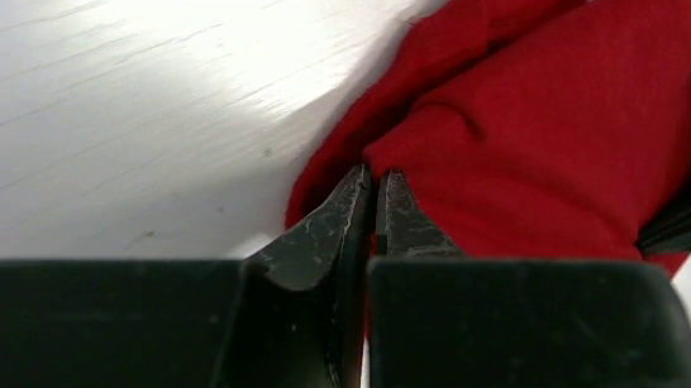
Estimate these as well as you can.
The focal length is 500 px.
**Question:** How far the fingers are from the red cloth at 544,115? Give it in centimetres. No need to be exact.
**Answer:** 9cm

